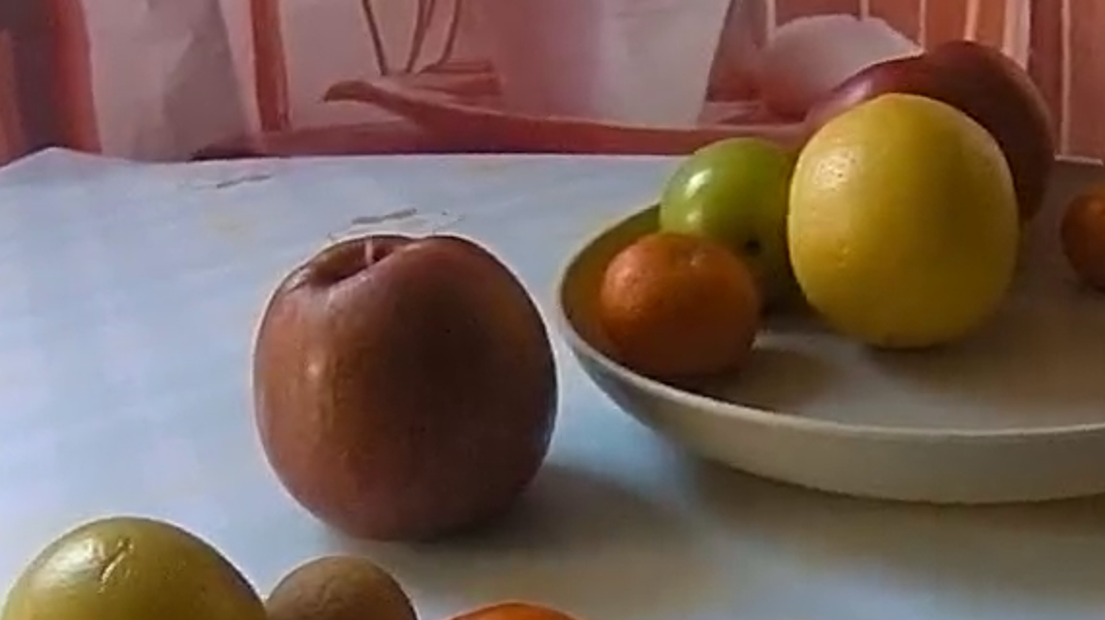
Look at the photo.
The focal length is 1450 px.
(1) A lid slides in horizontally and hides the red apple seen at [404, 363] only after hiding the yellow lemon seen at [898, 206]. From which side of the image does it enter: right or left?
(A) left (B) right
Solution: B
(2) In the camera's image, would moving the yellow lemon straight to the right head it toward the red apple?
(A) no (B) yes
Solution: A
